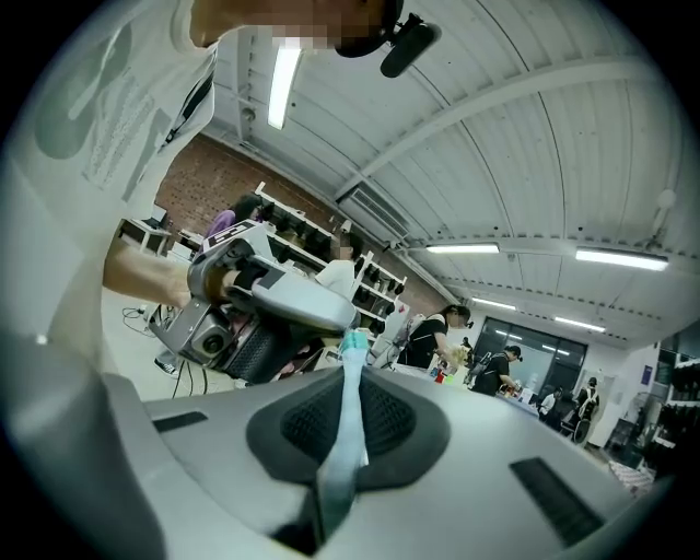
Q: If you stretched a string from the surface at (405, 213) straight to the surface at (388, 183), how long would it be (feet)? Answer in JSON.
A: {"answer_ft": 2.1}
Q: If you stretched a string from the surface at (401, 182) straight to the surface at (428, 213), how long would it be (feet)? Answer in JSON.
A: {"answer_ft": 2.6}
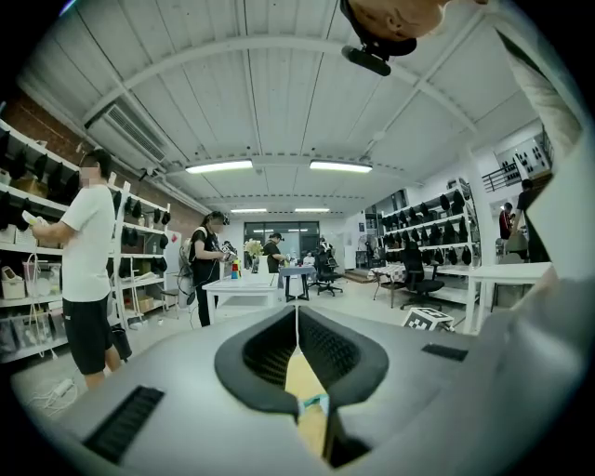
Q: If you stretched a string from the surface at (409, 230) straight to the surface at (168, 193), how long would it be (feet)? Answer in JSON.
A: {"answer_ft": 17.4}
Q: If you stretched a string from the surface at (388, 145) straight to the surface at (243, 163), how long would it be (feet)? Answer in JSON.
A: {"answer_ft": 8.7}
